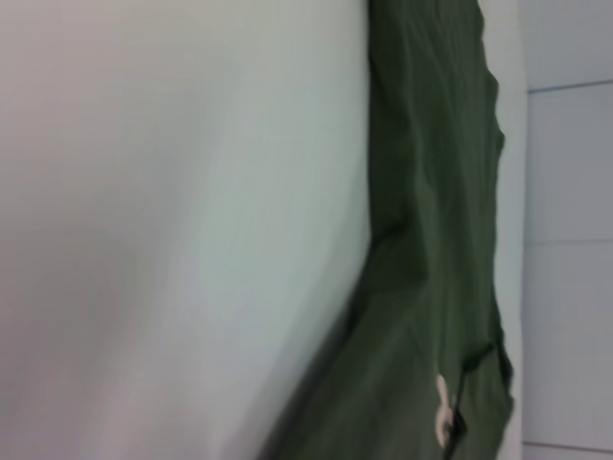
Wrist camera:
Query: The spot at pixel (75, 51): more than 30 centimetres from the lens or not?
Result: No
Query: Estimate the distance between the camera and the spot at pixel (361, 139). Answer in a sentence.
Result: I'd estimate 30.5 centimetres.
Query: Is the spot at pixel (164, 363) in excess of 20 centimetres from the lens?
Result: No
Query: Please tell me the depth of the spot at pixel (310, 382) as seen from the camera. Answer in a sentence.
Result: It's 23.3 centimetres away.
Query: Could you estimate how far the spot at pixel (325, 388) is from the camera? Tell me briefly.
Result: Estimated at 22.0 centimetres.
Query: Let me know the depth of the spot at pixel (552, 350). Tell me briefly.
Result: Looks like 102.2 centimetres.
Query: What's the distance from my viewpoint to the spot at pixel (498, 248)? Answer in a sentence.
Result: The spot at pixel (498, 248) sits about 79.2 centimetres away.
